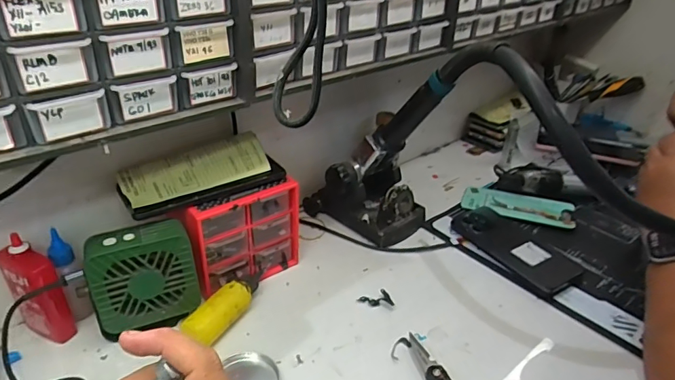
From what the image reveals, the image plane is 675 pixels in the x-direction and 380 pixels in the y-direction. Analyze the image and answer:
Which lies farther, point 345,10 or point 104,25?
point 345,10

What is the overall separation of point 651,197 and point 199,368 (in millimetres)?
596

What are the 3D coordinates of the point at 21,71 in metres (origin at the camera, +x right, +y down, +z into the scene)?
(-0.208, -0.078, 0.309)

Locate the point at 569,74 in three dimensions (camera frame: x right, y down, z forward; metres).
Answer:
(0.525, -0.262, 1.067)

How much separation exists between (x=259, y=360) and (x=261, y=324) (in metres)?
0.052

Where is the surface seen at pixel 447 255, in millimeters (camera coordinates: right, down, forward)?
(145, 86, 621)

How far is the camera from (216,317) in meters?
0.480

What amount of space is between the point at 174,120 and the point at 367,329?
0.295m

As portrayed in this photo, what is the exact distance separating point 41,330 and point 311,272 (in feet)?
0.966

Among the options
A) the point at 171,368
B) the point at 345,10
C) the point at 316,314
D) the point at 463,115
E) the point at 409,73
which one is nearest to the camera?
the point at 171,368

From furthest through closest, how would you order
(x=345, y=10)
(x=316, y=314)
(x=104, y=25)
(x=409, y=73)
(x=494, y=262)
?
(x=409, y=73), (x=494, y=262), (x=316, y=314), (x=345, y=10), (x=104, y=25)

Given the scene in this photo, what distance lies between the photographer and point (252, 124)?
628 millimetres

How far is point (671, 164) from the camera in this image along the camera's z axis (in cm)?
57.0

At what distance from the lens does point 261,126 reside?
2.070 feet

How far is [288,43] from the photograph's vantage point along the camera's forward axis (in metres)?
0.437

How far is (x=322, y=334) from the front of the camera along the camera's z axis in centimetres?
50.6

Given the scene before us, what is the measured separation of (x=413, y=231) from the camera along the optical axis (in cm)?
65.7

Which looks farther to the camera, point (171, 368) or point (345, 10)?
point (345, 10)

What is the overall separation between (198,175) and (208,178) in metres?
0.011

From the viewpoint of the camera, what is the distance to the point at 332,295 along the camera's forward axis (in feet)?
1.830

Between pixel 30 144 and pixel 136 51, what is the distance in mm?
99

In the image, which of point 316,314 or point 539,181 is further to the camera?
point 539,181

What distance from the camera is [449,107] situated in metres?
0.896
